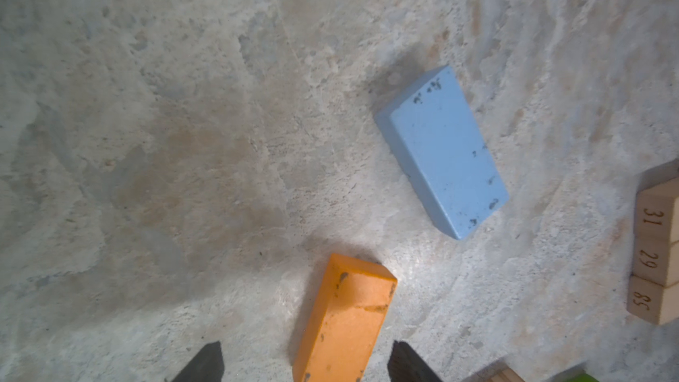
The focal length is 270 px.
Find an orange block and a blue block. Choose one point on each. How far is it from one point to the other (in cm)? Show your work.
Orange block: at (356, 292), depth ~ 11.2 cm
Blue block: at (429, 126), depth ~ 10.2 cm
Offset in the image plane ~ 6.7 cm
Depth offset = 11.2 - 10.2 = 1.0 cm
Distance = sqrt(offset in the image plane**2 + depth offset**2) = sqrt(6.7**2 + 1.0**2) = 6.8 cm
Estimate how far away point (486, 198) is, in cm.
11.4
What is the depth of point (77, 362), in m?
0.110
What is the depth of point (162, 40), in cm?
9.3
